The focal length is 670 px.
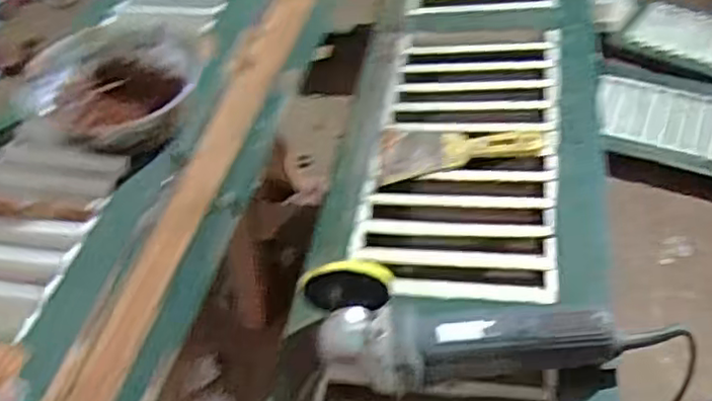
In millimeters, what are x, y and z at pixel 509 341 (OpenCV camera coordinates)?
(136, 125, 591)

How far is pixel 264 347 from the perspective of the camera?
158.7cm

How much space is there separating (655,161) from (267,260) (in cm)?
105.9

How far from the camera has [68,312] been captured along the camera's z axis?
26.95 inches

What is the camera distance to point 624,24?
7.148 feet

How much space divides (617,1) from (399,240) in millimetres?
1794

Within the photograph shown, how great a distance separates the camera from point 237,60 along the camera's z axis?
39.34 inches

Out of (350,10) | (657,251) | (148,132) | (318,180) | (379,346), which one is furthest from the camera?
(318,180)

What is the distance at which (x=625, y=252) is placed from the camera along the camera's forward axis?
1.644m

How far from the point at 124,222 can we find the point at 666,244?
4.507 feet

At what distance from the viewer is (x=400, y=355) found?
0.584m

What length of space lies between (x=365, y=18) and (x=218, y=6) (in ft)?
1.061

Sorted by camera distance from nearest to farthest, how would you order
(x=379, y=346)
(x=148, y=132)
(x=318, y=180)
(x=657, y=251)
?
(x=379, y=346)
(x=148, y=132)
(x=657, y=251)
(x=318, y=180)

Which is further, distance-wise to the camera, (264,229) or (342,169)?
(264,229)

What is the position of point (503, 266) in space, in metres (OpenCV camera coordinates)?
(0.159, 0.071, 0.720)

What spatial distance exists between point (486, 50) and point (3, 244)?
26.50 inches

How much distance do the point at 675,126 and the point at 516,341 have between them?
148.8cm

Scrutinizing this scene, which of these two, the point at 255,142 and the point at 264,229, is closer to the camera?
the point at 255,142

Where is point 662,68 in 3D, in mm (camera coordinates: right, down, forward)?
(952, -410, 2073)

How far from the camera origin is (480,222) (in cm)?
78.7

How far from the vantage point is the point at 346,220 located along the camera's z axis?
0.800m

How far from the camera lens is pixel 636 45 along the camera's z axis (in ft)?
7.027

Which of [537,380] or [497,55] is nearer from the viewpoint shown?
[537,380]
